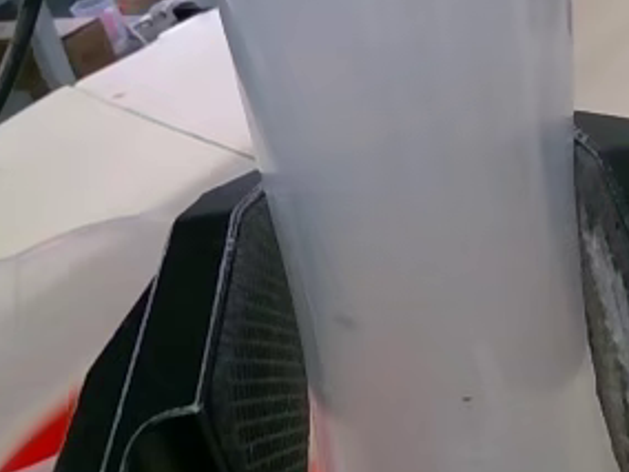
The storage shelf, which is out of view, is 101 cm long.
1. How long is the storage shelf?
101 cm
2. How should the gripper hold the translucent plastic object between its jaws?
gently, without squeezing too hard
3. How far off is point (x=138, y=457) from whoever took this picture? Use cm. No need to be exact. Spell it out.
six centimetres
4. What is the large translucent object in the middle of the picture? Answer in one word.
cup
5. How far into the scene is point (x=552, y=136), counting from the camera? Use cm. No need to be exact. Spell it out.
eight centimetres
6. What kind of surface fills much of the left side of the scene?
a pale, whitish tabletop
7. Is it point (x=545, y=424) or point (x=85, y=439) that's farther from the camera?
point (x=545, y=424)
